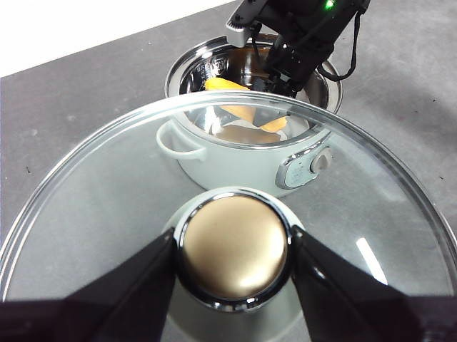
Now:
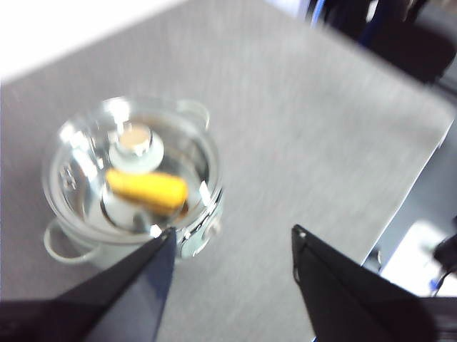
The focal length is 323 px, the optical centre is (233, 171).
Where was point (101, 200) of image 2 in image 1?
[210, 125]
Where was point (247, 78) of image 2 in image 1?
[375, 41]
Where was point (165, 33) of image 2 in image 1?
out of view
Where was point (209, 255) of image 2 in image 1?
[312, 201]
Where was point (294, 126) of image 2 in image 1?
[429, 91]
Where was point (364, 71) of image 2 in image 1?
out of view
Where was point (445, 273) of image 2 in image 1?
out of view
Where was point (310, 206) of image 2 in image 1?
[443, 174]
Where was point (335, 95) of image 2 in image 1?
out of view
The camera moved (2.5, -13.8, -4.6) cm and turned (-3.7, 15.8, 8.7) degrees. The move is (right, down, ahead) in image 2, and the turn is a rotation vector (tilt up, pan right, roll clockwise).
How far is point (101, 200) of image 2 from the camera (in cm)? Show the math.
In image 1: (210, 125)
Lens distortion: small
With the camera's turn undone = (210, 125) rotated by (3.7, -15.8, -8.7) degrees = (107, 111)
Disparity in y = 111 - 200 = -89 px
Pixels from centre = 111 - 171 = -60 px
Depth = (focal length · move down - pixels from centre · move ahead) / disparity = (323 · (-13.8) - (-60) · (-4.6)) / (-89) = (-4457.4 - 276) / (-89) = -4733.4 / (-89) = 53.2 cm
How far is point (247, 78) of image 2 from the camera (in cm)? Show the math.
In image 1: (375, 41)
Lens distortion: small
With the camera's turn undone = (375, 41) rotated by (3.7, -15.8, -8.7) degrees = (260, 13)
Disparity in y = 13 - 78 = -65 px
Pixels from centre = 13 - 171 = -158 px
Depth = (focal length · move down - pixels from centre · move ahead) / disparity = (323 · (-13.8) - (-158) · (-4.6)) / (-65) = (-4457.4 - 726.8) / (-65) = -5184.2 / (-65) = 79.8 cm
